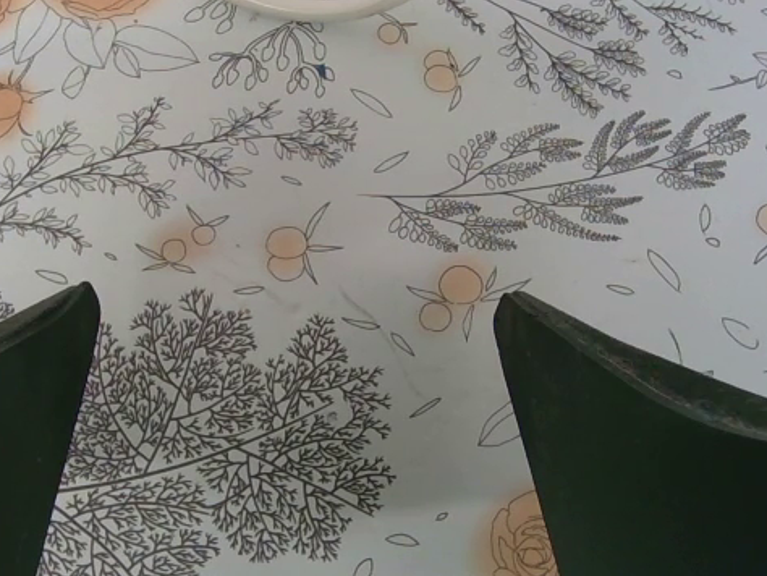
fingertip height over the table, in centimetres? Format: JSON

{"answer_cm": 2.0}

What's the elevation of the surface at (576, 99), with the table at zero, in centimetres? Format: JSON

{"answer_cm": 0.0}

